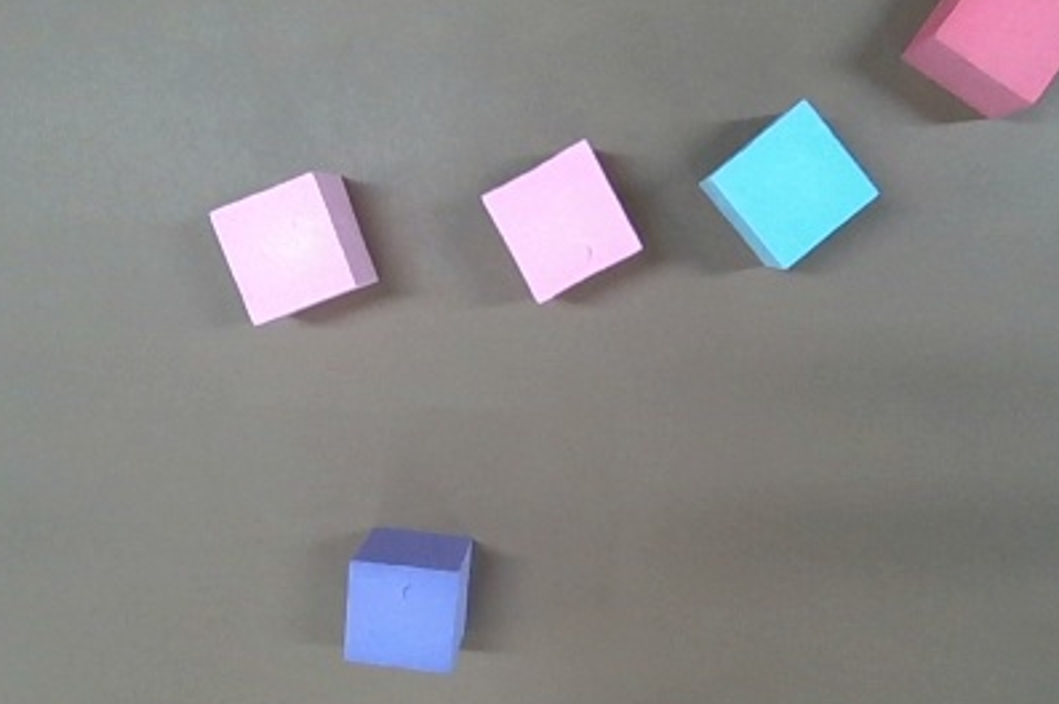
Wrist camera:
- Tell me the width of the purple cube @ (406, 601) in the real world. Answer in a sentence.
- To grasp the purple cube @ (406, 601), the gripper must open about 6.5 cm.
